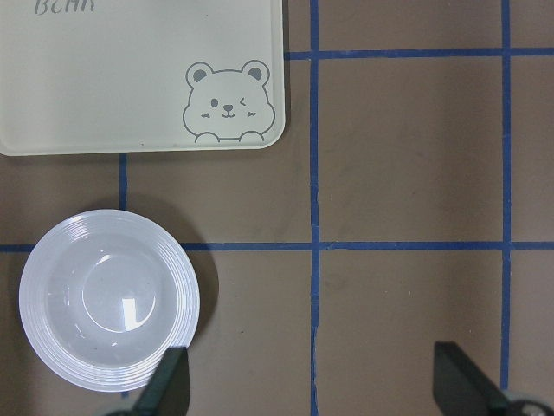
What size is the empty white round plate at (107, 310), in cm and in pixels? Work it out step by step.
Actual size ≈ 22.1 cm
Edges: (29, 257), (189, 345)
Size in the image = √((189 − 29)² + (345 − 257)²) = 183 px
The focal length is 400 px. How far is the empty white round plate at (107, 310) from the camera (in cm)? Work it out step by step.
Depth = focal length × actual size ÷ size in the image = 400 × 22.1 ÷ 183 = 48.3 cm
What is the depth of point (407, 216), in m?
0.503
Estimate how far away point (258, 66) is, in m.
0.503
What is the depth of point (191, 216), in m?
0.511
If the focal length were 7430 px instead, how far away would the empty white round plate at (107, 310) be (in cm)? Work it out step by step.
Depth = focal length × actual size ÷ size in the image = 7430 × 22.1 ÷ 183 = 897.3 cm
